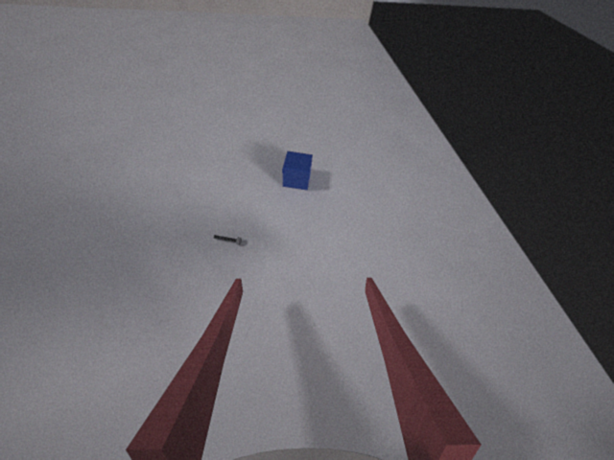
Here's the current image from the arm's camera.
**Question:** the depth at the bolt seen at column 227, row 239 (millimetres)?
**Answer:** 240 mm.

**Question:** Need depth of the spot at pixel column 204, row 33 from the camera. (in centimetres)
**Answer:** 50.2 cm.

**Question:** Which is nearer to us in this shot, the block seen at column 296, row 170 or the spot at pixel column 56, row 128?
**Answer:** The block seen at column 296, row 170.

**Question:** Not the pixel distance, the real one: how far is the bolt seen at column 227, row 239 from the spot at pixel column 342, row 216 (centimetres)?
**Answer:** 11.8 cm.

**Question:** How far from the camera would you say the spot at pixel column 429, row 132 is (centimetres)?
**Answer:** 37.0 cm.

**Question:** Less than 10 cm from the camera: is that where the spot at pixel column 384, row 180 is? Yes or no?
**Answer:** No.

